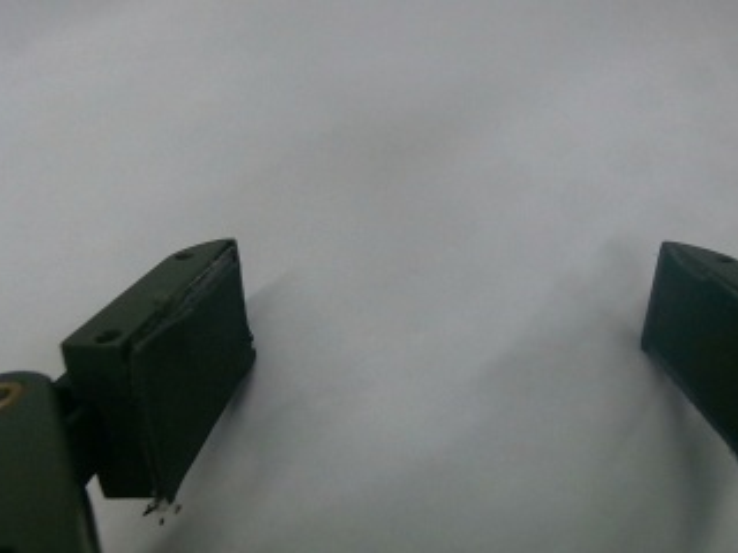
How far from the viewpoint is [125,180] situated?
123 mm

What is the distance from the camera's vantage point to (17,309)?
4.37 inches

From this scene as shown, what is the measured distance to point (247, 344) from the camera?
0.10 metres

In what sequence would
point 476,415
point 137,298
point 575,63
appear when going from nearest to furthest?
point 137,298 → point 476,415 → point 575,63

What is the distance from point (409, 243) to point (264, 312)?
0.04 metres

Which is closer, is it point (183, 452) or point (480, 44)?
point (183, 452)

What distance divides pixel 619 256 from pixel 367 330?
0.06 meters

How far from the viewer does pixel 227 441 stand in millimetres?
97

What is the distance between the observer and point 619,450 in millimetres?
91

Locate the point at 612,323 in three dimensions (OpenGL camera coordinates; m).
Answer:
(0.051, -0.010, -0.101)

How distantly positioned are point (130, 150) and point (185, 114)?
0.02 meters

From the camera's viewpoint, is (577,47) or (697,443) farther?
(577,47)

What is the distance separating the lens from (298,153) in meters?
0.12

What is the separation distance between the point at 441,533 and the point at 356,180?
0.08 metres

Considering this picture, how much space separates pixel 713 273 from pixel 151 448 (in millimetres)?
82

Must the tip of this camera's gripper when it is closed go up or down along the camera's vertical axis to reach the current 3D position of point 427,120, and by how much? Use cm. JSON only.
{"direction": "up", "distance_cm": 4.1}

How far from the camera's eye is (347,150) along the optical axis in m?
0.12

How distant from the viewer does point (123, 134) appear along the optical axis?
0.423 ft

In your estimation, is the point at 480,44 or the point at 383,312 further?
the point at 480,44

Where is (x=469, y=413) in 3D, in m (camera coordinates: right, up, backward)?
(0.020, -0.027, -0.096)

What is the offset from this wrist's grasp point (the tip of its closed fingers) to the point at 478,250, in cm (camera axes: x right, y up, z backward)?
(0.4, 0.8, 0.0)

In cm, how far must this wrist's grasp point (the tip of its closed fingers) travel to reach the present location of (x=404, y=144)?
3.9

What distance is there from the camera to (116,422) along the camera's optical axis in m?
0.07

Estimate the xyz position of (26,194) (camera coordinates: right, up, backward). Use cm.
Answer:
(-7.9, 1.9, -12.3)

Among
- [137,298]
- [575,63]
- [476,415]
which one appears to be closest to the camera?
[137,298]

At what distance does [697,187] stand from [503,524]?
0.09 meters

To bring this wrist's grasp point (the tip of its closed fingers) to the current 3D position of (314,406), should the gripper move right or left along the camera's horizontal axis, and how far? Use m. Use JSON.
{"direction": "left", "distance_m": 0.031}
